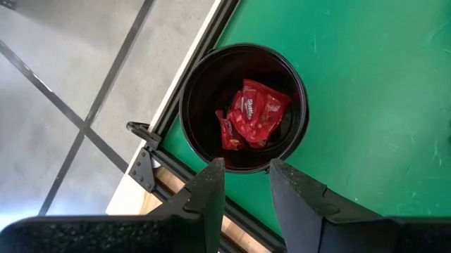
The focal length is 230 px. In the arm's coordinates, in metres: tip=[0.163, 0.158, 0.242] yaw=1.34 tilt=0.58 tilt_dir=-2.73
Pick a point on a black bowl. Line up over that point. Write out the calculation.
Black bowl: pixel (211, 90)
Where the gripper would land: (295, 157)
Offset right in the image ≈ -0.103 m
Offset up in the image ≈ 0.094 m
Image right, in the arm's axes = (cos(yaw), sin(yaw)) = (cos(1.34), sin(1.34)) = (0.229, 0.973)
Image up, in the arm's axes = (-sin(yaw), cos(yaw)) = (-0.973, 0.229)
Move = offset right × image right + offset up × image up = -0.103 × (0.229, 0.973) + 0.094 × (-0.973, 0.229) = (-0.115, -0.079) m
New position = tip + move = (0.163, 0.158) + (-0.115, -0.079) = (0.048, 0.079) m
Length of the move = √((-0.115)² + (-0.079)²) = 0.140 m
Lined up before moving (within 0.02 m)? 0.140 ≥ 0.02, so no
